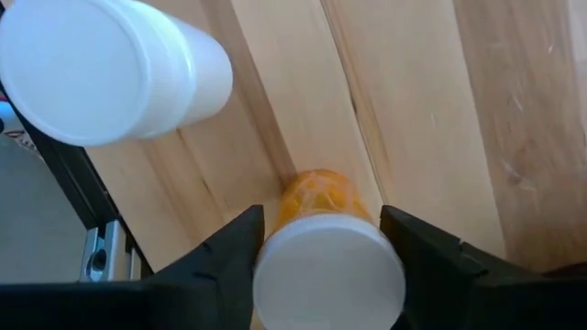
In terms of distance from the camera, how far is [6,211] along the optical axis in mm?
153

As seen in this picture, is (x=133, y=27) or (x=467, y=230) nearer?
(x=133, y=27)

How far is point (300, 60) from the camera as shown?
130 mm

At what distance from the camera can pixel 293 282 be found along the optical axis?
0.081m

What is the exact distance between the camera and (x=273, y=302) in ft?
0.268

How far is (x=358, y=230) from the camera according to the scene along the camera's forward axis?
0.257ft

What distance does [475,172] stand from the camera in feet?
0.460

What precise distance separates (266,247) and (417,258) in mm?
41

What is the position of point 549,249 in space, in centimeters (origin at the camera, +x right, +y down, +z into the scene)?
(12.8, 4.3, 14.9)

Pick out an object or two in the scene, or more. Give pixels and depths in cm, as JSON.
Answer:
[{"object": "white-capped orange bottle", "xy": [327, 257], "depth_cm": 7.9}]

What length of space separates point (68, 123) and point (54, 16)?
2.2 centimetres

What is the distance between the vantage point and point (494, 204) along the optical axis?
0.144 metres

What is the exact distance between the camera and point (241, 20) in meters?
0.127

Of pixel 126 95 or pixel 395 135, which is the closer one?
pixel 126 95

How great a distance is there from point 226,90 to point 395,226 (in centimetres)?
8.5

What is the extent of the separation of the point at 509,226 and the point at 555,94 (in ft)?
0.212

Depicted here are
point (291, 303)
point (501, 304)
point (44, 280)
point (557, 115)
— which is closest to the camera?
point (501, 304)

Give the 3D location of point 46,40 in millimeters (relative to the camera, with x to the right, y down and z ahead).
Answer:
(-54, -27, 63)
